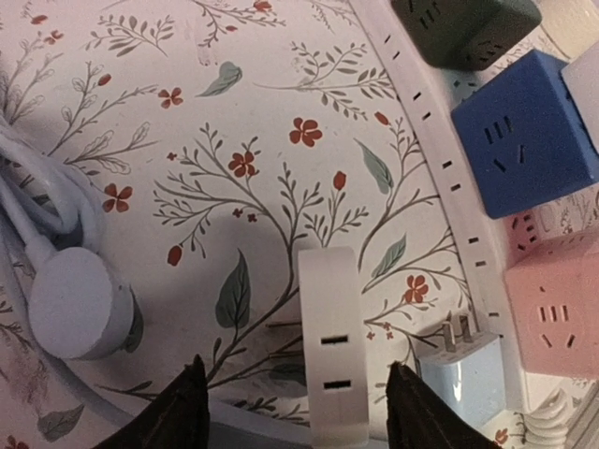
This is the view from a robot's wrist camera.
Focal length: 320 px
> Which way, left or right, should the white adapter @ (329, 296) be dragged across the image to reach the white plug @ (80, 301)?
left
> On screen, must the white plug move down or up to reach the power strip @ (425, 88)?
up
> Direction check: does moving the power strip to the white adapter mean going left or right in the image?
left
